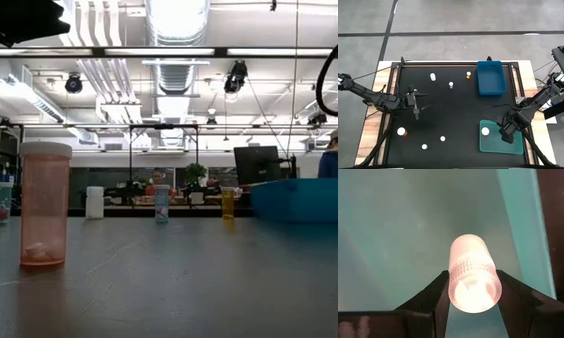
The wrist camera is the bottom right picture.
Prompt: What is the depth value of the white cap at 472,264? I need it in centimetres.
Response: 9.5 cm

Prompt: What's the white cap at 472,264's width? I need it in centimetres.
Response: 3.0 cm

